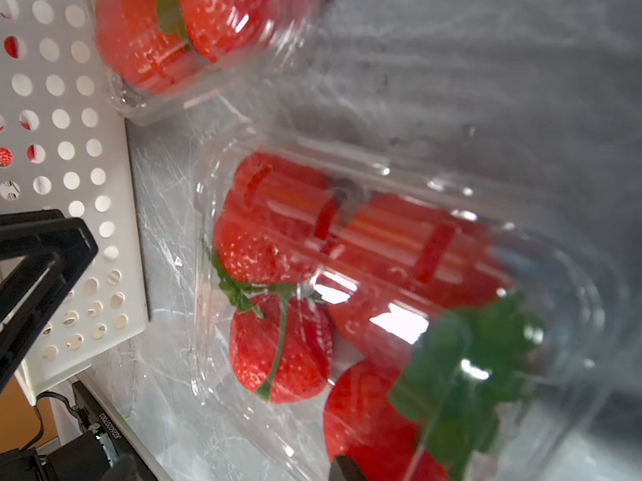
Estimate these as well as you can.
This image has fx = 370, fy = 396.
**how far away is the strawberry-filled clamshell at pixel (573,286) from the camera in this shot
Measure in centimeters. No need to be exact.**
10 cm

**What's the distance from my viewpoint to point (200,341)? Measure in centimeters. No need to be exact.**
20 cm

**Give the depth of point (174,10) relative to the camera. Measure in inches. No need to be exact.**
4 in

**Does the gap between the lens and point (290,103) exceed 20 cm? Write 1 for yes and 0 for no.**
0

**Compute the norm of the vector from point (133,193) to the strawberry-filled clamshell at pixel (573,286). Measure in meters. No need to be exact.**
0.20 m

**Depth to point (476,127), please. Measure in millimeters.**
104 mm

